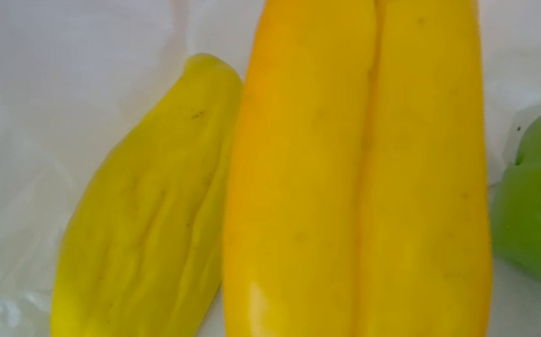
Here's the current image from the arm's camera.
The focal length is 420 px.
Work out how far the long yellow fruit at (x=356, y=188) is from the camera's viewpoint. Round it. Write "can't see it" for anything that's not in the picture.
6 centimetres
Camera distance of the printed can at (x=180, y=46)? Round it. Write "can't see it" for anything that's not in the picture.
can't see it
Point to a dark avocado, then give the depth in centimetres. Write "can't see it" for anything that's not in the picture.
can't see it
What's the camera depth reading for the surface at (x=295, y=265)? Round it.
6 centimetres
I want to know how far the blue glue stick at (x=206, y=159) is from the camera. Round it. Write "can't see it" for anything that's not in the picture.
can't see it
